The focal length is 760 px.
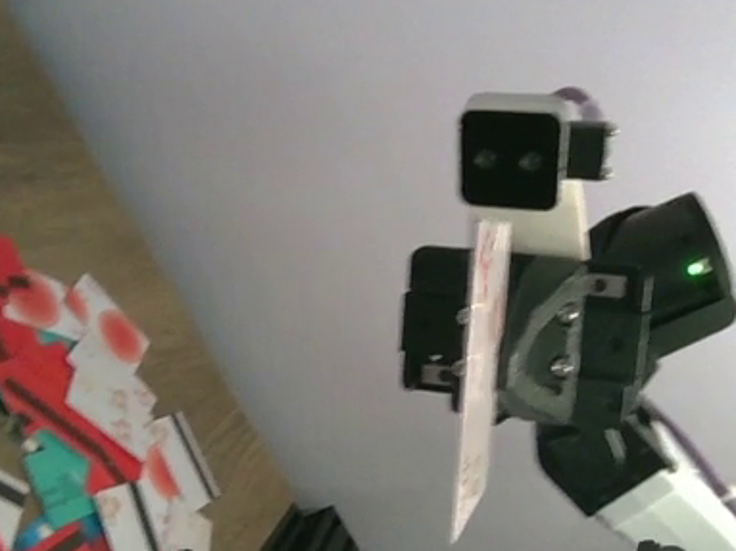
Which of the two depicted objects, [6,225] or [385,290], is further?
[385,290]

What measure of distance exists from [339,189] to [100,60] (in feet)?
0.954

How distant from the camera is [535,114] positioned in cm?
29.1

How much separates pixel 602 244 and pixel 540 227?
78 mm

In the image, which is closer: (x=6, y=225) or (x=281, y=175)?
(x=6, y=225)

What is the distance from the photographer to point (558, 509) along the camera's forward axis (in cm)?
79.5

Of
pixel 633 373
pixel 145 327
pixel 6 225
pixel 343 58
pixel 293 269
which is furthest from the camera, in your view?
pixel 293 269

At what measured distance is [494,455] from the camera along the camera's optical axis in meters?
0.802

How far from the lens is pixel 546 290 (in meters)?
0.271

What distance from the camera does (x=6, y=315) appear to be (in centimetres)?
57.3

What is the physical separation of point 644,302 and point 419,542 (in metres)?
0.617

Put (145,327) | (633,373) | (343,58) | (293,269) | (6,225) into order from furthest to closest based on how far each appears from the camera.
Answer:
(293,269) → (343,58) → (145,327) → (6,225) → (633,373)

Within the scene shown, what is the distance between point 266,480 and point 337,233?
267 millimetres

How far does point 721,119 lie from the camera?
27.16 inches

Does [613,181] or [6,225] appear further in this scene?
[613,181]

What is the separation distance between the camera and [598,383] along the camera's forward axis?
30.1 centimetres

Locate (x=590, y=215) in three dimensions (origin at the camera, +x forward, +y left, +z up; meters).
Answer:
(0.733, -0.220, 0.058)

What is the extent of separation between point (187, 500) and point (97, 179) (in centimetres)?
33.1

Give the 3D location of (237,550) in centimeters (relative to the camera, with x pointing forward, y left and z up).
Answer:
(67.8, 11.8, -25.0)

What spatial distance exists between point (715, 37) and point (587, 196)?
0.183m

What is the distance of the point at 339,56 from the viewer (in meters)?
0.767

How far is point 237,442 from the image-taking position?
0.760 metres

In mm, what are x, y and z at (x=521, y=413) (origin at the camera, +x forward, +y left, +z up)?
(277, -58, -52)
